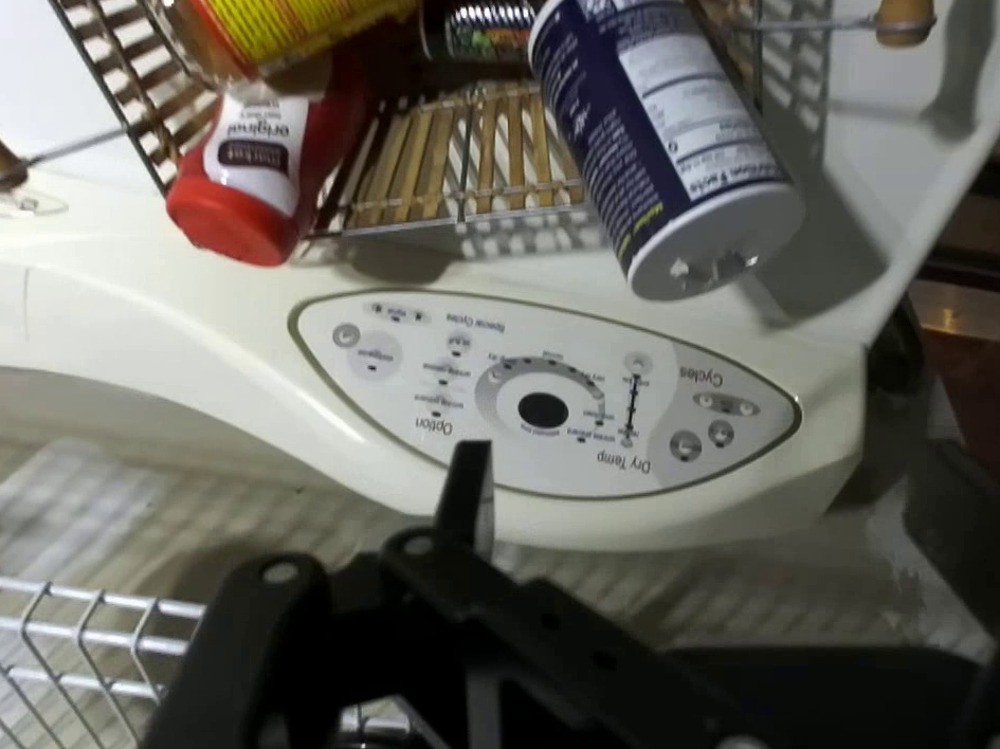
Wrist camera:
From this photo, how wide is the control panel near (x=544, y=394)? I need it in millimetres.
about 132 mm

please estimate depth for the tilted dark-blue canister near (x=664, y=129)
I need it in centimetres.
about 32.5 cm

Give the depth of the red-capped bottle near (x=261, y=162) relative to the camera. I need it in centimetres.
about 39.0 cm

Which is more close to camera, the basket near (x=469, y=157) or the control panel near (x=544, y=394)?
the basket

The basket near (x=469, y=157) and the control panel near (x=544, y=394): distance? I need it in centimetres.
about 17.3 cm

